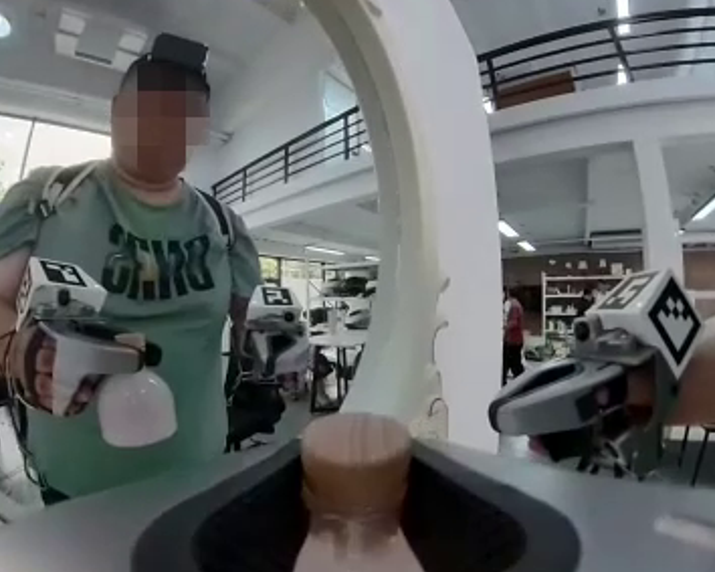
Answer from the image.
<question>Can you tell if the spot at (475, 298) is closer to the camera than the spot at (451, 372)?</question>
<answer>No.</answer>
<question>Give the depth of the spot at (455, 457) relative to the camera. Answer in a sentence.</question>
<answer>From the viewpoint of this photo, the spot at (455, 457) is 76 mm away.</answer>
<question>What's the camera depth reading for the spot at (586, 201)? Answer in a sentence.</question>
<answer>The spot at (586, 201) appears at a camera distance of 3381 mm.</answer>
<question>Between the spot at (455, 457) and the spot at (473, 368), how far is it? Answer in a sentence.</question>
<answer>The 3D distance between the spot at (473, 368) and the spot at (455, 457) comes to 563 mm.</answer>
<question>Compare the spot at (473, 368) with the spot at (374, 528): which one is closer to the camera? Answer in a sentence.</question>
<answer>Comparing the spot at (473, 368) with the spot at (374, 528), the nearer to the camera is the spot at (374, 528).</answer>
